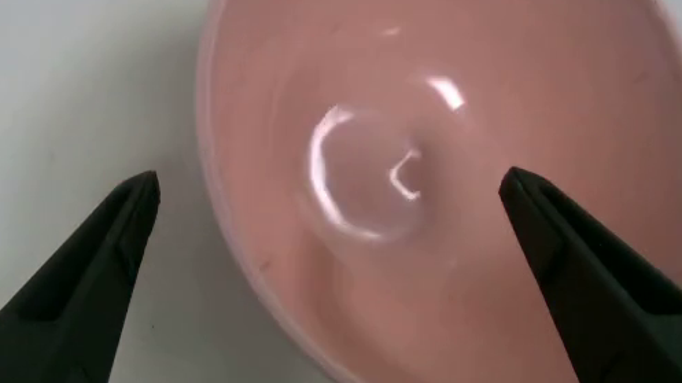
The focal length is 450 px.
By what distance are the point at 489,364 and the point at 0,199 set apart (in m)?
0.172

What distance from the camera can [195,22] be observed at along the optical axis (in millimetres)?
187

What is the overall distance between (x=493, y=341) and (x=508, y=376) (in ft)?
0.048

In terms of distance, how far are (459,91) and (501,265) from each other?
0.069 metres

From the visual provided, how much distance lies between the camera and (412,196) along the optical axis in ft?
0.602

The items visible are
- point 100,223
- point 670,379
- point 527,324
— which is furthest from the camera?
point 527,324

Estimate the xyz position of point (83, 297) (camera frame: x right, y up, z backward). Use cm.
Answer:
(-4.8, -2.0, -8.0)

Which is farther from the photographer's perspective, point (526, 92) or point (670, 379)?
point (526, 92)

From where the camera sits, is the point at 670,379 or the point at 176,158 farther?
the point at 176,158

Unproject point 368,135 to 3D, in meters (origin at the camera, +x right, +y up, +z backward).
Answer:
(0.010, 0.022, -0.180)

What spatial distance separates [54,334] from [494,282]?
0.462 feet

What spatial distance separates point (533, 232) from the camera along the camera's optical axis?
116 mm

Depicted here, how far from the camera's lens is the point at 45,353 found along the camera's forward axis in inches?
2.67

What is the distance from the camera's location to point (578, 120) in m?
0.168

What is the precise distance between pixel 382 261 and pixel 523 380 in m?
0.062

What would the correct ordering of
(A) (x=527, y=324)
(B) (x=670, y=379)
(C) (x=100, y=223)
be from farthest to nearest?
(A) (x=527, y=324), (C) (x=100, y=223), (B) (x=670, y=379)

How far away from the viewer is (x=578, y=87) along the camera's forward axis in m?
0.166

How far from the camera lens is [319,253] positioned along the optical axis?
16.3 centimetres

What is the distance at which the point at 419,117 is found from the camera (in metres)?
0.186

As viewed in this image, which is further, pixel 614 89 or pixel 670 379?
pixel 614 89

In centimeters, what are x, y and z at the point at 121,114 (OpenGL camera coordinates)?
(-8.4, 3.0, -16.8)

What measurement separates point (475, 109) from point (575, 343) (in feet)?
0.348

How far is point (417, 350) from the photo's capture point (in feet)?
0.476
